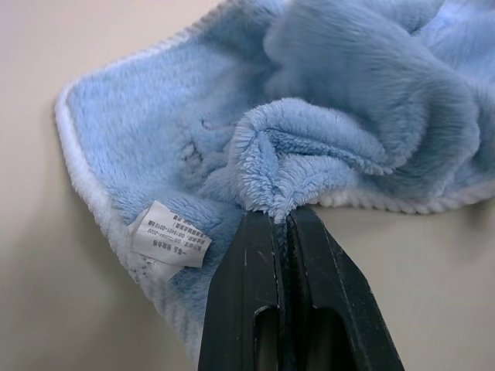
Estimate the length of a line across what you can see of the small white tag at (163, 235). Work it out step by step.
True size ≈ 2.5 cm
Edges: (140, 214), (195, 266)
Size in pixels = sqrt((195 - 140)^2 + (266 - 214)^2) = 76 px
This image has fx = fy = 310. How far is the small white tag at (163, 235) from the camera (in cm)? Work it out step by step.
Depth = focal length * true size / size in pixels = 310 * 2.5 / 76 = 10.2 cm
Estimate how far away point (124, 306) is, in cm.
9.5
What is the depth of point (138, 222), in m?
0.098
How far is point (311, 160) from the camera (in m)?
0.096
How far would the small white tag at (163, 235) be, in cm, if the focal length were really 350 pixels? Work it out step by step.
Depth = focal length * true size / size in pixels = 350 * 2.5 / 76 = 11.5 cm
